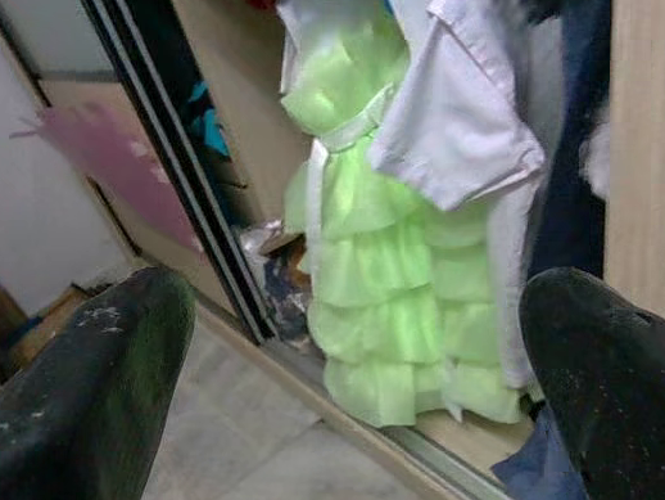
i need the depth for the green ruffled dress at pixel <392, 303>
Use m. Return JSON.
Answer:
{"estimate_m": 0.709}
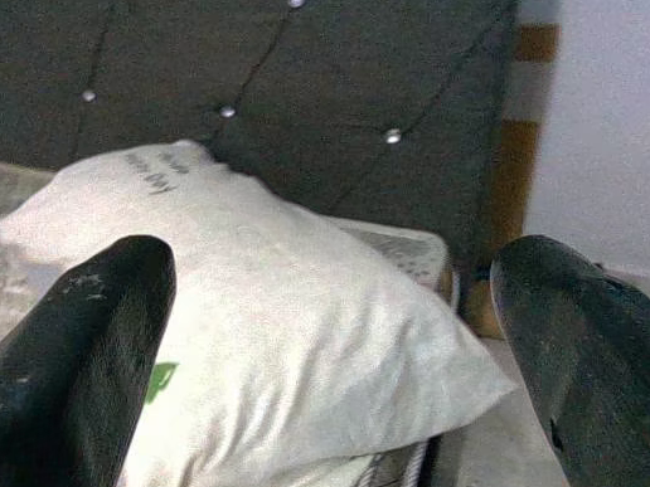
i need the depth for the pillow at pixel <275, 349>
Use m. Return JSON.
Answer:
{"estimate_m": 0.447}
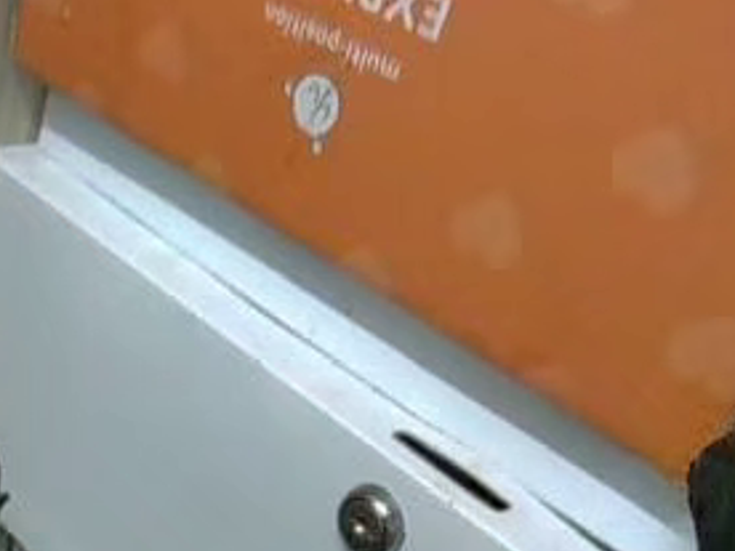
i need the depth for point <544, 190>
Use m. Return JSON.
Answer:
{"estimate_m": 0.246}
